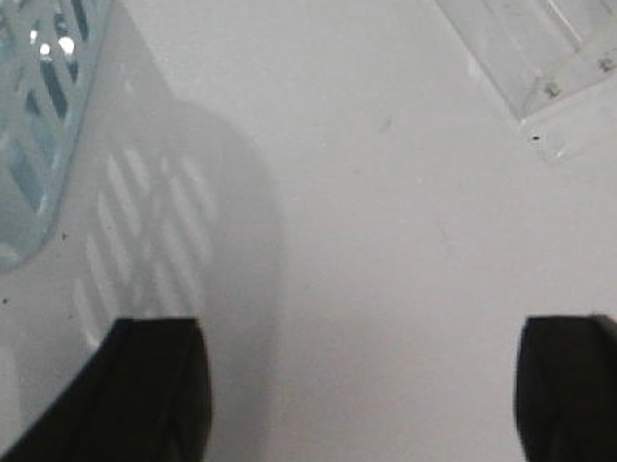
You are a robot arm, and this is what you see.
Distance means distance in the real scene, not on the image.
The distance separating the point at [242, 26] and the point at [85, 43] is roughly 7.7 cm.
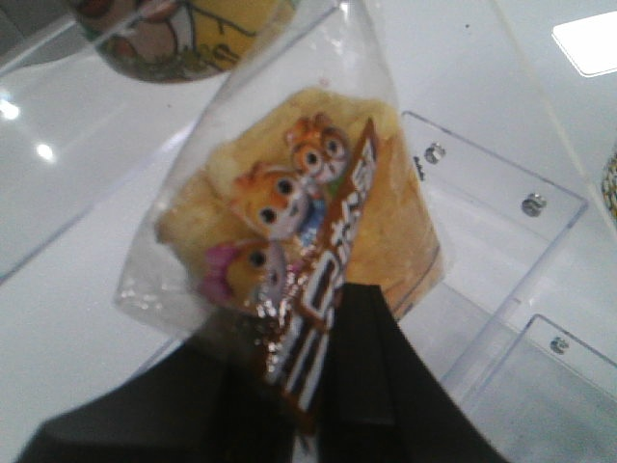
The distance separating the point at [279, 337] and the point at [227, 328] is roughly 1.0 cm.
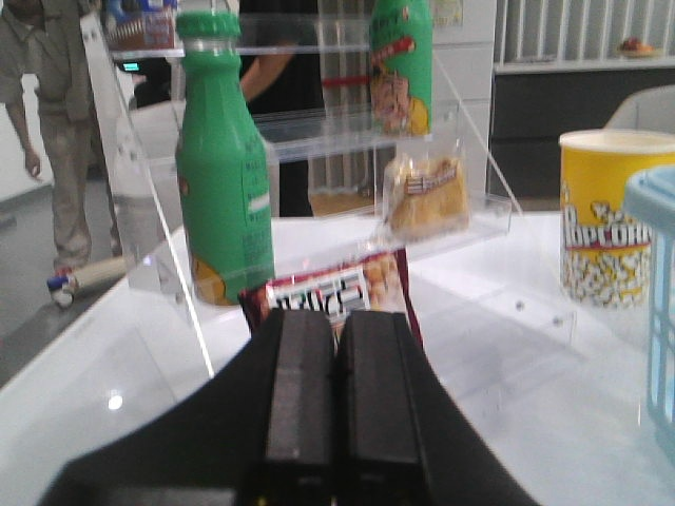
The distance separating the point at [444, 281] and the point at [312, 293] is roughly 33.4 cm.
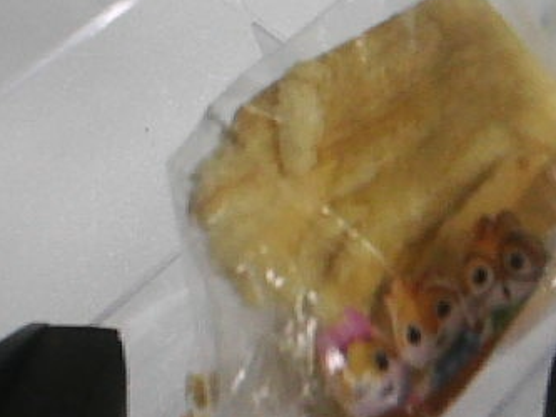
The distance separating the point at [47, 274] and the point at [298, 342] is roughly 24.1 cm.
